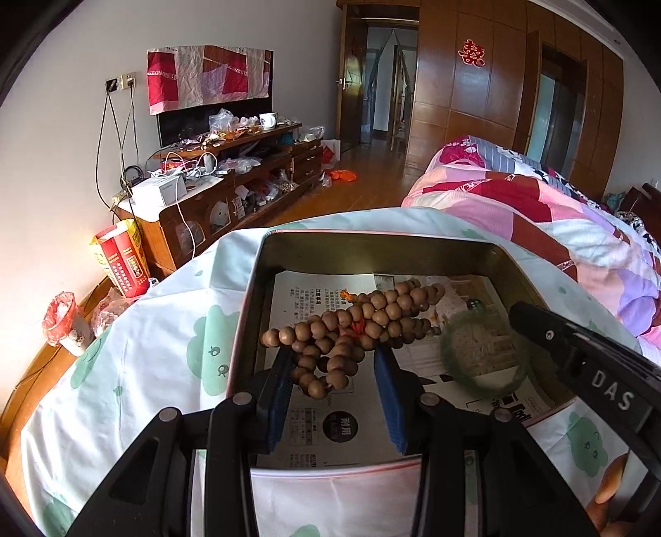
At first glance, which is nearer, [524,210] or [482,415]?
[482,415]

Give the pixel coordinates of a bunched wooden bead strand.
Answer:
(351, 331)

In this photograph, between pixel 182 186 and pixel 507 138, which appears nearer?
pixel 182 186

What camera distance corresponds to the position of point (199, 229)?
101.3cm

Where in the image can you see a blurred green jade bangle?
(483, 355)

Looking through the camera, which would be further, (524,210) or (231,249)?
(524,210)

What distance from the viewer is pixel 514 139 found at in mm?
1921

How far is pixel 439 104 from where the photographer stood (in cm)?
210.8

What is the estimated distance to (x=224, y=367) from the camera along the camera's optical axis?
0.472 feet

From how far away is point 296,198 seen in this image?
68.66 inches

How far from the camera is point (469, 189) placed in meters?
0.65

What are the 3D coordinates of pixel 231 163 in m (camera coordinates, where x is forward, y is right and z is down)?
(1.110, -0.510, -0.616)

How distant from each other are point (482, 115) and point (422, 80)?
765 millimetres

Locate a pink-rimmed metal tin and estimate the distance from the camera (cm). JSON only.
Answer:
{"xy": [256, 289], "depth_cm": 14.6}

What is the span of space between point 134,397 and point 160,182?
0.94 m

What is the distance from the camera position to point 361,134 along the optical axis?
11.055 ft

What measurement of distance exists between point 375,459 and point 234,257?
0.19 metres

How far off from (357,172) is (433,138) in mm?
1065

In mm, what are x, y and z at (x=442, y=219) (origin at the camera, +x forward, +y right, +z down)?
(291, 137, -82)

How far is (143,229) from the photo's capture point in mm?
889
